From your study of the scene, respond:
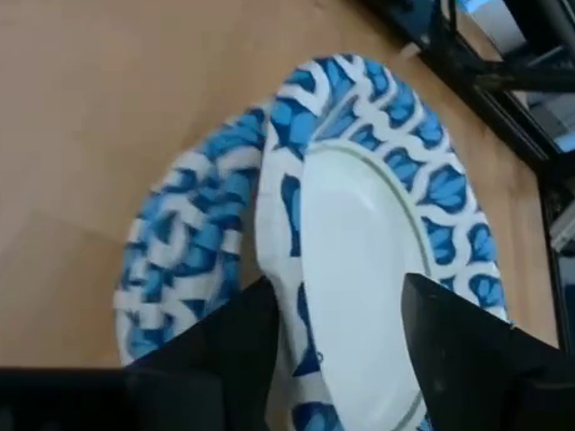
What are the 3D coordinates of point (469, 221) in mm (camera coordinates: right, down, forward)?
(96, 3, 209)

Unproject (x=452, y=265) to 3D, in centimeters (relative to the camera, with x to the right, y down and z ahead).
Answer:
(8.7, 2.7, 20.9)

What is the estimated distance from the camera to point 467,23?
1.619 feet

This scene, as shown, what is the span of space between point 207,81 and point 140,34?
0.042m

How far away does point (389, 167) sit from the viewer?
0.641 feet

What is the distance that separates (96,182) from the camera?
0.183 meters

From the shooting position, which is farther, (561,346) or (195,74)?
(561,346)

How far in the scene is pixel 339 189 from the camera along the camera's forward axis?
0.564 feet

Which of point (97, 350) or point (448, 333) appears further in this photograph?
point (97, 350)

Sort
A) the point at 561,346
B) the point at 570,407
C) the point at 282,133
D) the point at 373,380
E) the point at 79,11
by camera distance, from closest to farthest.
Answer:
the point at 570,407, the point at 282,133, the point at 373,380, the point at 79,11, the point at 561,346

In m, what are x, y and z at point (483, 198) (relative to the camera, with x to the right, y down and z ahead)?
(0.204, -0.018, 0.412)

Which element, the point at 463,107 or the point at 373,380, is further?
the point at 463,107

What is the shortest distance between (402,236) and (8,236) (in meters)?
0.170

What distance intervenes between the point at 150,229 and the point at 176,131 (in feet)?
0.313

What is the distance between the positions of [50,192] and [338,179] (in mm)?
120

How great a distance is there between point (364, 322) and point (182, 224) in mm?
87

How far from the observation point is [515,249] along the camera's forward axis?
42.6 centimetres

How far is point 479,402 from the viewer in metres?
0.064

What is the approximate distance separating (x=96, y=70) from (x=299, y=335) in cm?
17.4

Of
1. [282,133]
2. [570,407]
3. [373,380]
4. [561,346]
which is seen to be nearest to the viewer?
[570,407]

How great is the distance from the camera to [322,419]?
3.37 inches

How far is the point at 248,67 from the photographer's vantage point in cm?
26.0

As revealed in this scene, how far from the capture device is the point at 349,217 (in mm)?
175
